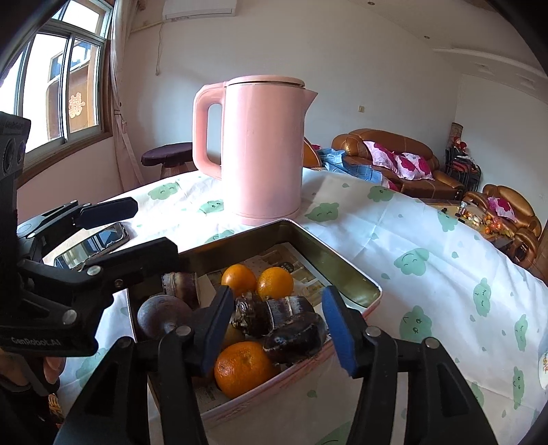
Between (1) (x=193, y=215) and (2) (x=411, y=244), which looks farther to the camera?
(1) (x=193, y=215)

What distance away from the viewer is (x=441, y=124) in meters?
2.587

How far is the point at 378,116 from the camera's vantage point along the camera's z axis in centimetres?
236.6

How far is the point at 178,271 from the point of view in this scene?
19.8cm

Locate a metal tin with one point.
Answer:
(342, 263)

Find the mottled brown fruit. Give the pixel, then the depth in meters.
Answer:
(252,314), 0.155 meters

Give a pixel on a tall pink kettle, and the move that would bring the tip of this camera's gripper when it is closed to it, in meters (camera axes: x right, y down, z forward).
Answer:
(261, 151), offset (-0.022, -0.152, 0.143)

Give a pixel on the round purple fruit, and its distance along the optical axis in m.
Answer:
(164, 317), 0.130 m

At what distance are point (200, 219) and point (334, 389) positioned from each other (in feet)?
1.004

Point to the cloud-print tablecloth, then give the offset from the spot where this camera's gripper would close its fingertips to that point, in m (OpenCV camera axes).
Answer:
(410, 239), offset (0.211, -0.030, 0.156)

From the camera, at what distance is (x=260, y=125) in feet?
0.826

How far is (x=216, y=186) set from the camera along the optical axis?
0.427 meters

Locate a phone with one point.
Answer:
(92, 244)

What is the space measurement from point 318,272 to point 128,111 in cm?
255.1

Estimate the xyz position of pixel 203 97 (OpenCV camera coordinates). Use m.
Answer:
(-0.115, -0.218, 0.265)

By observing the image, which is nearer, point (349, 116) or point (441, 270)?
point (441, 270)

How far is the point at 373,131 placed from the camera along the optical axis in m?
2.294

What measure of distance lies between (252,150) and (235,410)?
289 millimetres

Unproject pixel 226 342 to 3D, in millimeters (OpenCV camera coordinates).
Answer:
(-39, 84, 147)

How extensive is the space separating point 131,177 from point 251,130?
6.937ft

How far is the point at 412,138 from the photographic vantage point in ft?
8.624

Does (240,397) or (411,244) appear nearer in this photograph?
(240,397)

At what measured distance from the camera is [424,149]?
8.207 ft
